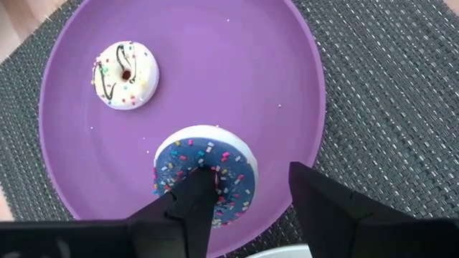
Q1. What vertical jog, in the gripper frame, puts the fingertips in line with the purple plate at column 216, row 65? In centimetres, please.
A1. 4.2 centimetres up.

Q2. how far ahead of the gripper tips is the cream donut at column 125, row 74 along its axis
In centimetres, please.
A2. About 6.6 centimetres.

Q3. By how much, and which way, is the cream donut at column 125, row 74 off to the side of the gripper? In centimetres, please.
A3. 8.2 centimetres to the left.

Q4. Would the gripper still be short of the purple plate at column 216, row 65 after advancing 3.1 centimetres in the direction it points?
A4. Yep.

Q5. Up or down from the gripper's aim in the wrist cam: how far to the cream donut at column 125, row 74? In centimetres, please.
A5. 3.6 centimetres up.

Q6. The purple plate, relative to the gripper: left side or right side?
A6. Left.

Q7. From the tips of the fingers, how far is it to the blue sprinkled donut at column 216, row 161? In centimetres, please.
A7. About 2.4 centimetres.

